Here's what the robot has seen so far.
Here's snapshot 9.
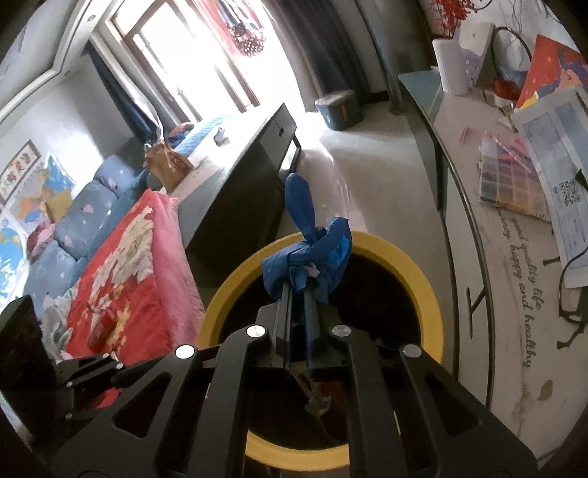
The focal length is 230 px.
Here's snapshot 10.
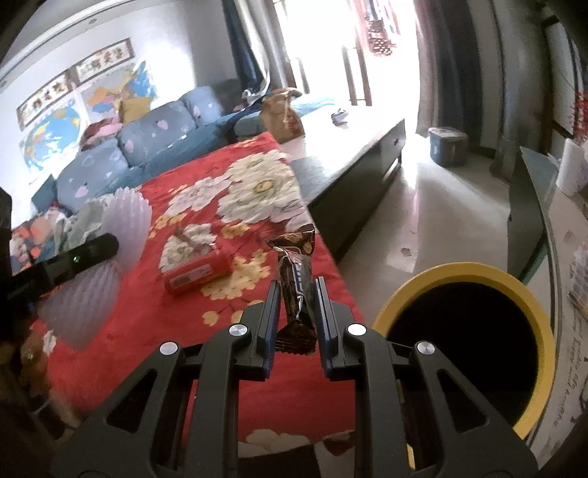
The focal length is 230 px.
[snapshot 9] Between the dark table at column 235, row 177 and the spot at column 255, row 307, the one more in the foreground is the spot at column 255, row 307.
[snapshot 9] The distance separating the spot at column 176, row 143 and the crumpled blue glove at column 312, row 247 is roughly 233.5 centimeters.
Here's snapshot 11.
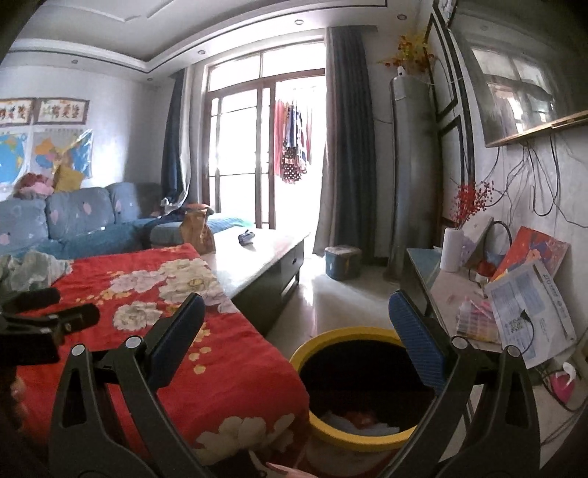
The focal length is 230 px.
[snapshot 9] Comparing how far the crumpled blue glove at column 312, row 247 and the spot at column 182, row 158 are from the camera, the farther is the spot at column 182, row 158.
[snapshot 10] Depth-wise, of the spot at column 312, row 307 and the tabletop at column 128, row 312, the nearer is the spot at column 312, row 307.
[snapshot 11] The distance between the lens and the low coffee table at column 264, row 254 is 123.4 centimeters.
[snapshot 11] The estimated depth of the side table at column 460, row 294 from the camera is 63.4 centimeters.
